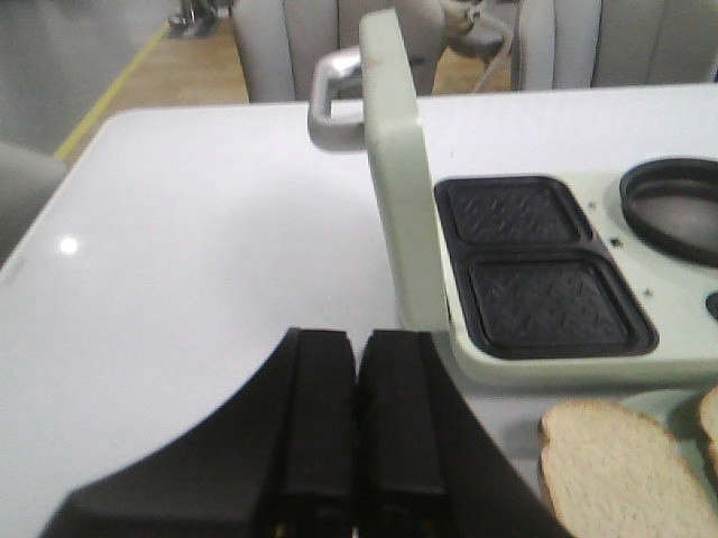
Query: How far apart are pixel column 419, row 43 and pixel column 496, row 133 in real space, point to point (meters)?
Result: about 0.606m
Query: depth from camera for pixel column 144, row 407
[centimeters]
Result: about 44.1cm
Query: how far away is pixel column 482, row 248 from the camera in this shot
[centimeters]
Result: about 49.4cm
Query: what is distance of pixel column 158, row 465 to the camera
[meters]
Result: about 0.071m
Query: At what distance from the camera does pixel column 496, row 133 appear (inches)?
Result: about 31.2in
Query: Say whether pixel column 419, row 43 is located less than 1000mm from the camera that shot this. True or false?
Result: false
